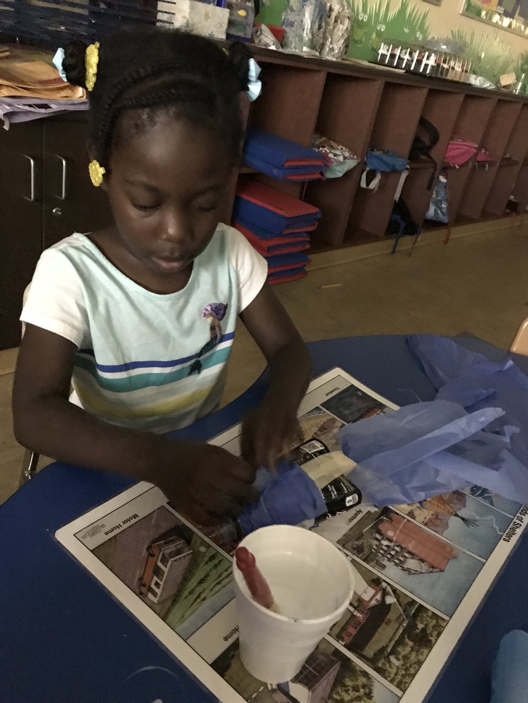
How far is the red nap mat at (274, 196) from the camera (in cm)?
229.8
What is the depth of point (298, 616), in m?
0.417
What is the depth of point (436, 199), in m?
3.359
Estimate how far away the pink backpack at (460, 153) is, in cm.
331.6
